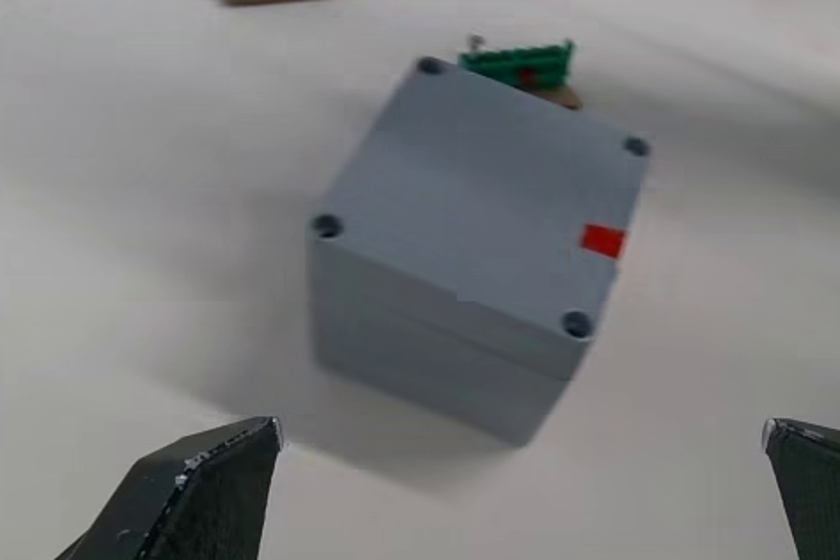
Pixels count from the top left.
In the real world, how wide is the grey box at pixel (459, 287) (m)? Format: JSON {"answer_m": 0.070}
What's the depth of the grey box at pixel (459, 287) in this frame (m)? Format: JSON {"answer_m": 0.160}
